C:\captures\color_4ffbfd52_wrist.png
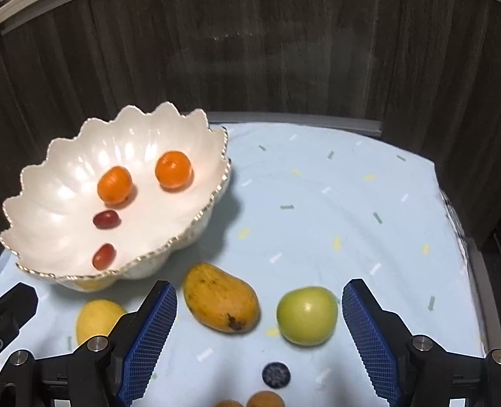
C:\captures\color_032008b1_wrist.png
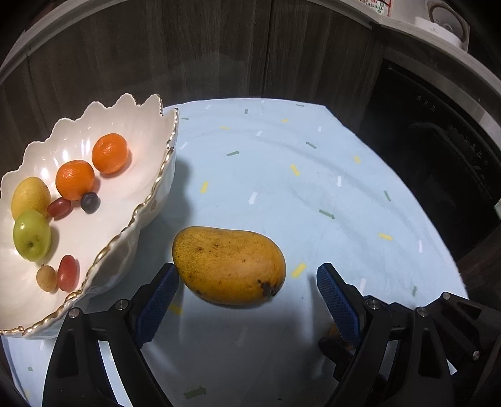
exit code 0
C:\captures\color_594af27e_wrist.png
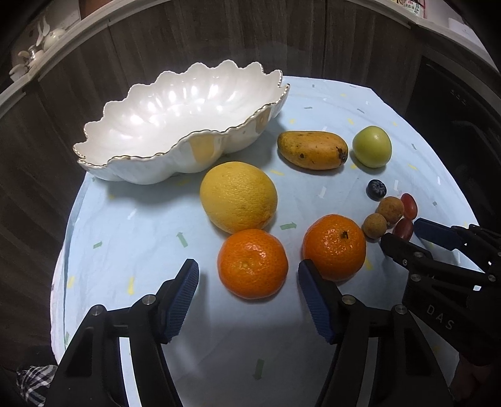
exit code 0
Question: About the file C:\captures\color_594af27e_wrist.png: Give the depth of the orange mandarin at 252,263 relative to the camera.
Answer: 10.5 centimeters

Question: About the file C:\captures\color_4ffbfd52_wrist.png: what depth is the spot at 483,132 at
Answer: 47.5 centimeters

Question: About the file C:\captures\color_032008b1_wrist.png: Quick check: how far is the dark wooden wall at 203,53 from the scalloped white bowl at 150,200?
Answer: 40.9 centimeters

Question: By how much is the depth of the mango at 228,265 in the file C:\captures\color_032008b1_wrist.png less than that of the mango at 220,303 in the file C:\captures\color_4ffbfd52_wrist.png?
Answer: 11.5 centimeters

